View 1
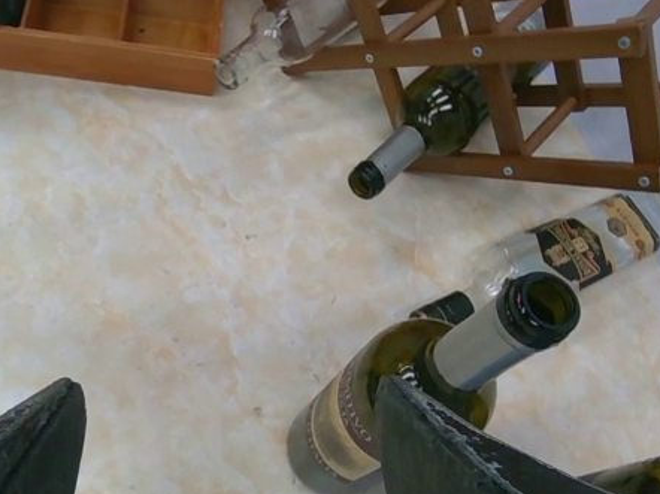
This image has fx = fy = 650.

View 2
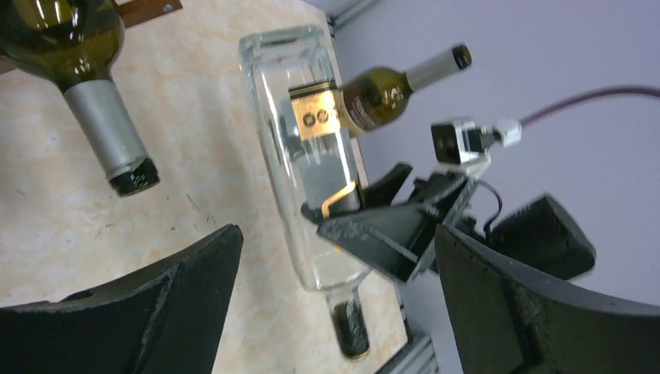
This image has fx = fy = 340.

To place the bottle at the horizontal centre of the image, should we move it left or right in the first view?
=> left
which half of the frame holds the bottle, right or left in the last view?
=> left
